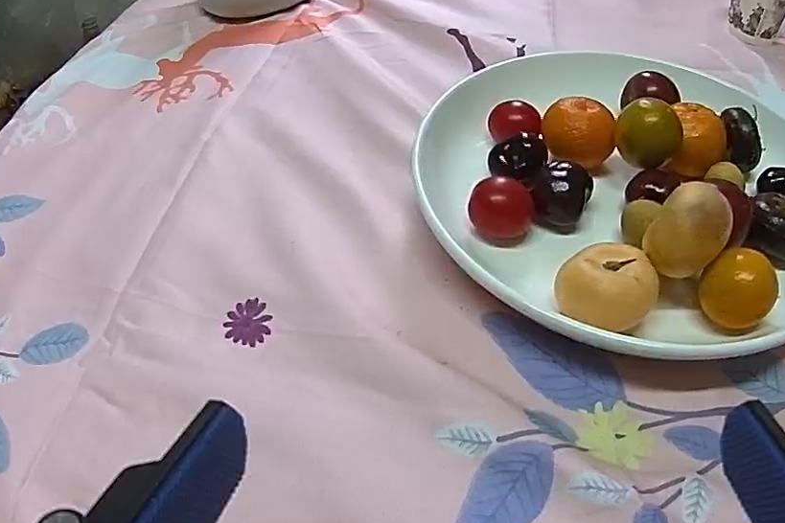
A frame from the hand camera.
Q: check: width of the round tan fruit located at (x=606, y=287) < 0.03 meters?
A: no
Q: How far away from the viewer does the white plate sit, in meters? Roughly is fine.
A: 0.34
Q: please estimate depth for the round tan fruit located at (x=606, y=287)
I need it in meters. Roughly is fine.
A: 0.24
